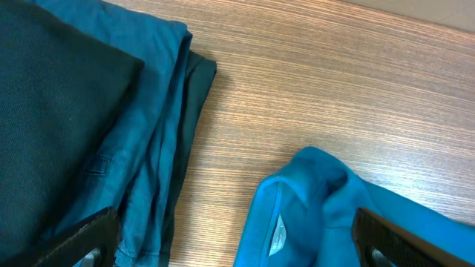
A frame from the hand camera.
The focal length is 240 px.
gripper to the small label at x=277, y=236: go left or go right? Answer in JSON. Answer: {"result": "right"}
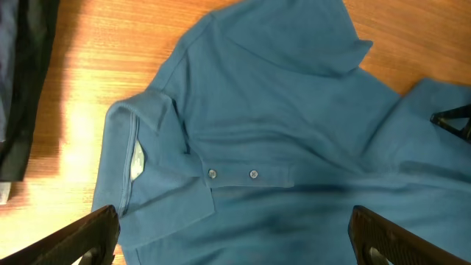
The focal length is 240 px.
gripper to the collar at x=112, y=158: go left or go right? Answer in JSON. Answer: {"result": "left"}
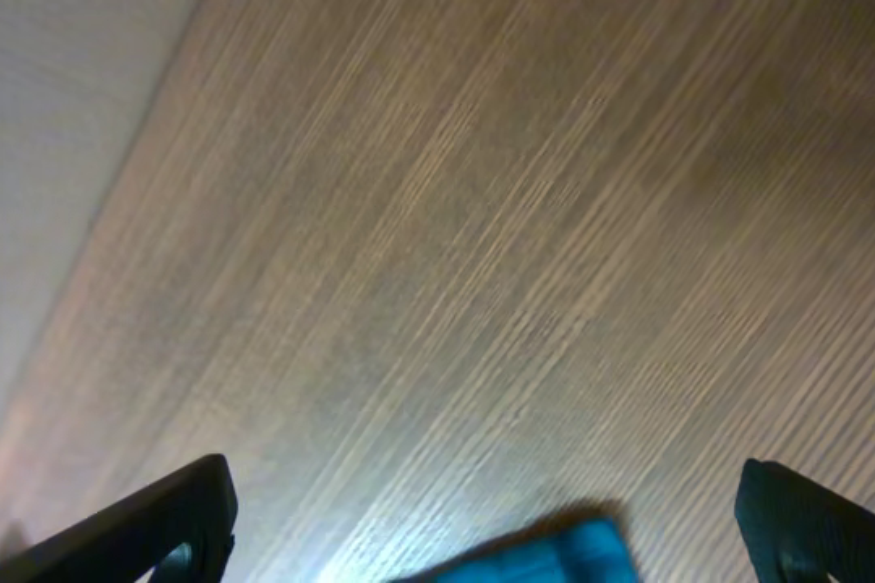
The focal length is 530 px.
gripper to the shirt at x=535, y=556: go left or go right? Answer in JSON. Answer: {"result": "right"}
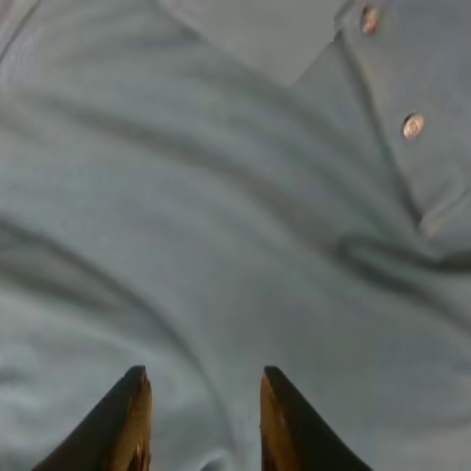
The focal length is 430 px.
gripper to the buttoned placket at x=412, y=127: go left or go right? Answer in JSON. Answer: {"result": "right"}
